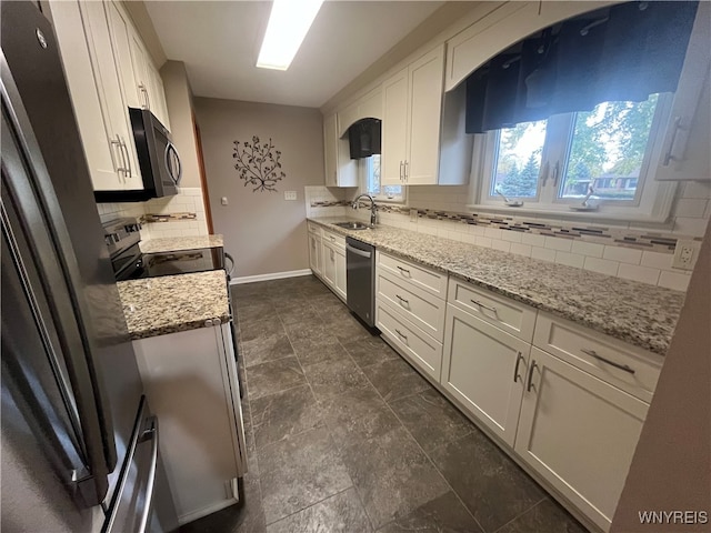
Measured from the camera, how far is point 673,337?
0.44 m

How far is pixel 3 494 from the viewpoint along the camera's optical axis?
342mm

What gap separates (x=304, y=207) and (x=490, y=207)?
9.20ft

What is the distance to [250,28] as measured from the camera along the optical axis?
2.00 m

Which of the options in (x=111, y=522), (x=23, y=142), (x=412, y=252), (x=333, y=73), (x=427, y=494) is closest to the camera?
(x=23, y=142)

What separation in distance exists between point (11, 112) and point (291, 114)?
155 inches

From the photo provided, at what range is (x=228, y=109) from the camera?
3.53 meters

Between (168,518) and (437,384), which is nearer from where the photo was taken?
(168,518)

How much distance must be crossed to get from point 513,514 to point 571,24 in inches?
89.1

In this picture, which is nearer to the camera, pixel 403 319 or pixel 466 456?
pixel 466 456

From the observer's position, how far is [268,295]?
3.63 metres

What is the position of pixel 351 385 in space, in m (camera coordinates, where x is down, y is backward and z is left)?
(0.85, -2.02, 0.03)

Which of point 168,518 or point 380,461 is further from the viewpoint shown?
point 380,461

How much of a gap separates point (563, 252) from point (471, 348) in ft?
2.54

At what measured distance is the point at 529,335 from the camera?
124 cm

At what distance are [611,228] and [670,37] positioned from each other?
77 centimetres

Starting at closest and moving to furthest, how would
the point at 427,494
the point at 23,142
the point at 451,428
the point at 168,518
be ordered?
the point at 23,142, the point at 168,518, the point at 427,494, the point at 451,428

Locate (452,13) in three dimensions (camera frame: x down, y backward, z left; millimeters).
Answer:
(-1575, -1771, -606)

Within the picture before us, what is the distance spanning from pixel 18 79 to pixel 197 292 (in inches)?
35.5

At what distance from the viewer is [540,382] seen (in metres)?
1.22

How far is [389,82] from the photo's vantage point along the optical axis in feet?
8.14

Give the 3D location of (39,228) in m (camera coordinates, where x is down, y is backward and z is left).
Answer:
(-0.06, -0.42, 0.47)

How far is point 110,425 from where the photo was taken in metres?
0.59
